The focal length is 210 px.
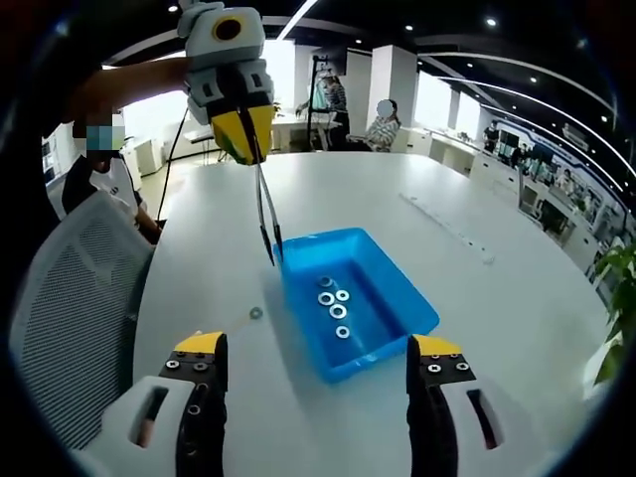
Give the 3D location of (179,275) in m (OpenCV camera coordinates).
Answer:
(-0.207, 0.048, 0.257)

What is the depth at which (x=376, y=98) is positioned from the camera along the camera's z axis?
3.53 m

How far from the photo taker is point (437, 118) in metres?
3.96

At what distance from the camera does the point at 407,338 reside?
0.15 m

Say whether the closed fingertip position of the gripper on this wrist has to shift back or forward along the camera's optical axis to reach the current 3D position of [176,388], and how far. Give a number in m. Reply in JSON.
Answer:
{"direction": "back", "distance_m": 0.057}

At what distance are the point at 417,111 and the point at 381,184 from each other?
4.76 metres

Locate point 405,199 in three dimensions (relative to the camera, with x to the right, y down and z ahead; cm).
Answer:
(22.3, -11.3, 50.4)

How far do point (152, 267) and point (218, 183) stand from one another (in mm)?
343

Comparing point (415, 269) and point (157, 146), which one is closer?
point (415, 269)

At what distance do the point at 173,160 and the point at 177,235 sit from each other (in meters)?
4.55

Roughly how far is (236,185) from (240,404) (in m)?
0.51

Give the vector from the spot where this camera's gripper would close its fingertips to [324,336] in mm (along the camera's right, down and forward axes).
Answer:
(1, 37, 81)

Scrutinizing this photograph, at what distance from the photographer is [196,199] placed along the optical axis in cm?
45.2

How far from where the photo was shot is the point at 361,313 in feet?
0.76

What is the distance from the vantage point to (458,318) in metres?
0.22

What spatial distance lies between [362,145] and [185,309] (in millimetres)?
2487

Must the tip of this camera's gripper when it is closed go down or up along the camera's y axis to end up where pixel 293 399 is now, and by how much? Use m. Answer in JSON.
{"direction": "down", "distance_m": 0.081}

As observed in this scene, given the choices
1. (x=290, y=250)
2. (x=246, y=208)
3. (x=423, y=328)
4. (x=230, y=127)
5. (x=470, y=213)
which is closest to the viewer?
(x=230, y=127)

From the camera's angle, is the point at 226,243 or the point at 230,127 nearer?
the point at 230,127

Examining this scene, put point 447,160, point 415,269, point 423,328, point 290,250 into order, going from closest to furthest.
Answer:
point 423,328, point 290,250, point 415,269, point 447,160

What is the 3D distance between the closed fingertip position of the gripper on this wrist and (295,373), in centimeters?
8.4

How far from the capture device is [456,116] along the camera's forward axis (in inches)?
157.95

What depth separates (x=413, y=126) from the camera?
3.89 metres

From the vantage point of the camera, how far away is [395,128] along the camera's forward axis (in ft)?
6.58

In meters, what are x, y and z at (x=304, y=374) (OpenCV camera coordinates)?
(-0.015, 0.126, 0.174)

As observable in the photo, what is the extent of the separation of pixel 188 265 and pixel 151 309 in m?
0.09

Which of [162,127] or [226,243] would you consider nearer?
[226,243]
